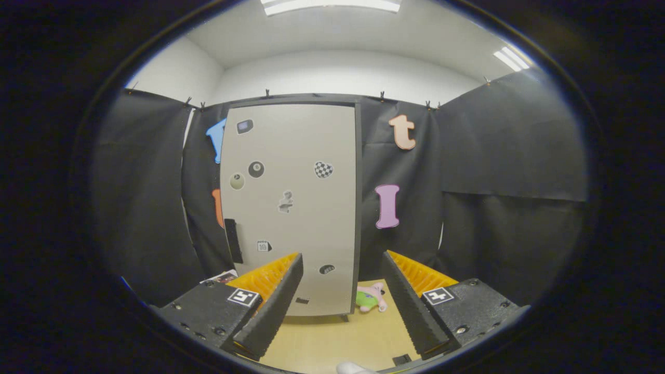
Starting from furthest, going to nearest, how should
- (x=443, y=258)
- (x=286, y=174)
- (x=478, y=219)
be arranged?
(x=443, y=258) → (x=478, y=219) → (x=286, y=174)

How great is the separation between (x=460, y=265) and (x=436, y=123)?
41.17 inches

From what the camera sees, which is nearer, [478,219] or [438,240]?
[478,219]

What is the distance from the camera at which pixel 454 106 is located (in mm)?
686

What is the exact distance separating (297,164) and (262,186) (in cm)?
7.2

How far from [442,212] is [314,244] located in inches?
39.19

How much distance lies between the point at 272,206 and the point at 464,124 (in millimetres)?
1000

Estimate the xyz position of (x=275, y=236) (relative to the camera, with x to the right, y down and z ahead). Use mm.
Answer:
(-108, 86, 277)

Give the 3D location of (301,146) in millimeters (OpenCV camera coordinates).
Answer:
(-58, -88, 264)

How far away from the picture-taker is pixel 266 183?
0.264 metres

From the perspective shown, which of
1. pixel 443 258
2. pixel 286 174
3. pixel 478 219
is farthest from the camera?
pixel 443 258

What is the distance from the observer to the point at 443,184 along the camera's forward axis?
2.999ft

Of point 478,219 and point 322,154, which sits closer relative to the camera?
point 322,154

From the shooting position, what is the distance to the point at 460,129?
0.705 metres

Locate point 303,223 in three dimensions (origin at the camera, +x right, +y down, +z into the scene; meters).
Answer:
(-0.058, 0.057, 0.281)

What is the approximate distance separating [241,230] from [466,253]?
1.055m

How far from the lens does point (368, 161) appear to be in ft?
2.969

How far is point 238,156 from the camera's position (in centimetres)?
25.2

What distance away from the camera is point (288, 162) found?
0.869 feet

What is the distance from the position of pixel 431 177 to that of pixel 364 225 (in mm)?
544

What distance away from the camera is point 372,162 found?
0.905m

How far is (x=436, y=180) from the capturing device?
955 mm

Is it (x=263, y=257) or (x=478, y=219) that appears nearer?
(x=263, y=257)
